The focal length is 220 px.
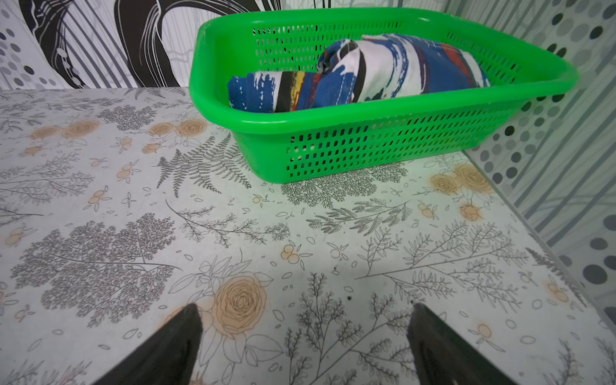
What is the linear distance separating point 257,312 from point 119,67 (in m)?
0.47

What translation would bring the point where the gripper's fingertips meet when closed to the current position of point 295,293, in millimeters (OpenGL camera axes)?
(-9, -23, -73)

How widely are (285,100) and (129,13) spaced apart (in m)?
0.32

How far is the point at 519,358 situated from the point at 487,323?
23 mm

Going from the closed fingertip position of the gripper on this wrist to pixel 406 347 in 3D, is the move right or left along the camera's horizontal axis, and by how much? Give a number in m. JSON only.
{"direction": "right", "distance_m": 0.069}

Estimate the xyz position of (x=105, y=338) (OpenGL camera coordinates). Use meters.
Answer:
(-0.137, -0.093, -0.147)

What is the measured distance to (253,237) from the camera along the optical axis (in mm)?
198

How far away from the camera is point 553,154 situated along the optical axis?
0.25 metres

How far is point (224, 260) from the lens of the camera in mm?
184

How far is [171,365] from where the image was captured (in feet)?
0.25

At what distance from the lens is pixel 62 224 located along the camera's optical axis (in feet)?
0.66

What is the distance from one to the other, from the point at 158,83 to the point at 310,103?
0.34 meters

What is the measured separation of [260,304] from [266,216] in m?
0.08

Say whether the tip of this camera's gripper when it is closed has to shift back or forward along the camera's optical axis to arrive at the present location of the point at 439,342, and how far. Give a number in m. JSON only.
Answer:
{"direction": "back", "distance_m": 0.020}

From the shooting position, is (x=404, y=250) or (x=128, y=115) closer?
(x=404, y=250)

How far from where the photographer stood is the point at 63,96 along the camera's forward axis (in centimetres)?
34.6

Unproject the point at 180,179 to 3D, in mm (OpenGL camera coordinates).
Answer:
(-140, 13, -241)

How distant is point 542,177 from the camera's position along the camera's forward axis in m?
0.26

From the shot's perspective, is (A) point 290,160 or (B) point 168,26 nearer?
(A) point 290,160

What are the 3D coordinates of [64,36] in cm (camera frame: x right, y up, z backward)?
(-38.9, 23.5, -34.7)

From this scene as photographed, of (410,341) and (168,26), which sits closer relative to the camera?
(410,341)

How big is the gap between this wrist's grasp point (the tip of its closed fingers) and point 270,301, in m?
0.08

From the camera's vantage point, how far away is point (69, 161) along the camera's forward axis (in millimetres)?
253

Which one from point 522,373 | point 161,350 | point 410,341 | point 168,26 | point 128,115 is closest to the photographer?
point 161,350

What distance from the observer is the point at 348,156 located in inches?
8.65

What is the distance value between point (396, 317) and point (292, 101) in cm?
21.1

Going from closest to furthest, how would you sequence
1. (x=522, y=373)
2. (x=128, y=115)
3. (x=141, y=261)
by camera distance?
(x=522, y=373)
(x=141, y=261)
(x=128, y=115)
